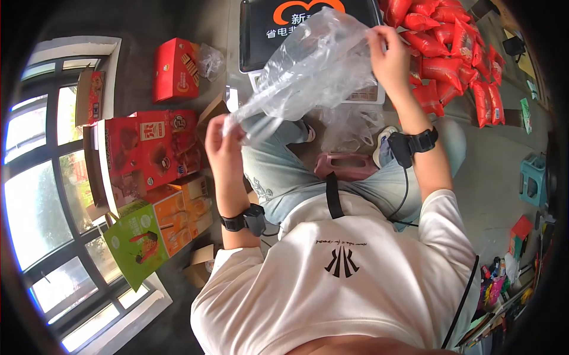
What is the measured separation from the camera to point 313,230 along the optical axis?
0.34 meters

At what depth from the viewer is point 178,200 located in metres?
0.96

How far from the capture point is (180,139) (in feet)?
3.23

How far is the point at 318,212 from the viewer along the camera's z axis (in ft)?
1.36

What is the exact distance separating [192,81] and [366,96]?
112.0cm

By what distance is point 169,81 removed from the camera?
2.766 feet

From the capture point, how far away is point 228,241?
0.38 metres

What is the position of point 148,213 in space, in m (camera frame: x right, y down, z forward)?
(-0.701, 0.210, 0.743)

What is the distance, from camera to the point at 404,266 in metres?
0.18

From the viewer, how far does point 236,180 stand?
323 mm

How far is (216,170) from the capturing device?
301 millimetres

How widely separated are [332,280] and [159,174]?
0.99m

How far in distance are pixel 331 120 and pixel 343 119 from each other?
5.1 centimetres

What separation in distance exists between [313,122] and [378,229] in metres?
0.70

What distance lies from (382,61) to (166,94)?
1.12 metres

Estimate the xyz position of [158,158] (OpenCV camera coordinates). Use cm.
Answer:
(-68.9, -7.9, 83.8)

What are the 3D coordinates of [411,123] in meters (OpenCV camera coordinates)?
(0.224, -0.086, 0.252)

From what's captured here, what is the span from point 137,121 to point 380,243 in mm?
1059
